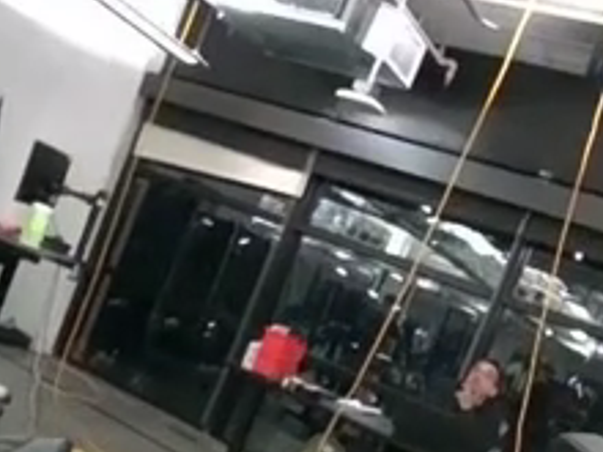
Which object has the greater depth, the spot at pixel [127, 239] or the spot at pixel [552, 89]? The spot at pixel [127, 239]
ok so the spot at pixel [239, 176] and the spot at pixel [552, 404], which one is further away from the camera in this shot The spot at pixel [239, 176]
does the spot at pixel [357, 99] sit further than 880 centimeters away from the lens Nope
Checking: how far is the spot at pixel [346, 332] from my camera right now? Around 550 centimeters
